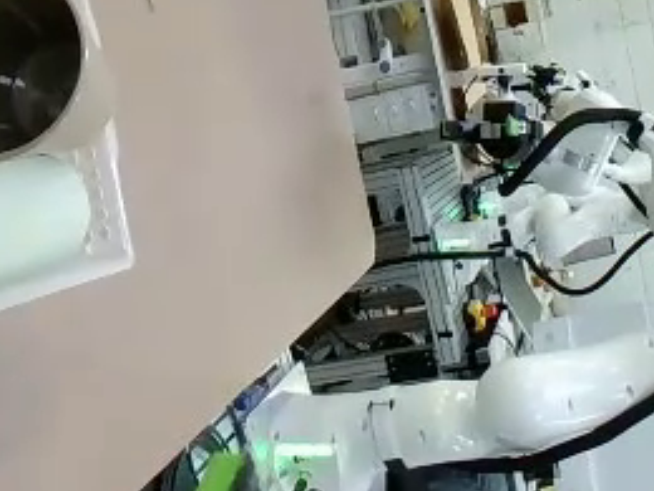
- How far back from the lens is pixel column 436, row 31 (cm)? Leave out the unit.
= 248.4
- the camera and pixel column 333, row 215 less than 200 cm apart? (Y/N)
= Y
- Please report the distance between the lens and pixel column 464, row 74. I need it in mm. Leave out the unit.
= 2501
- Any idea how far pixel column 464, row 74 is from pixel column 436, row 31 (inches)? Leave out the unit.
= 5.7
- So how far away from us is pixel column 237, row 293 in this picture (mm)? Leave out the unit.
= 848
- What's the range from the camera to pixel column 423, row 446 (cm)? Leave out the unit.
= 115.4
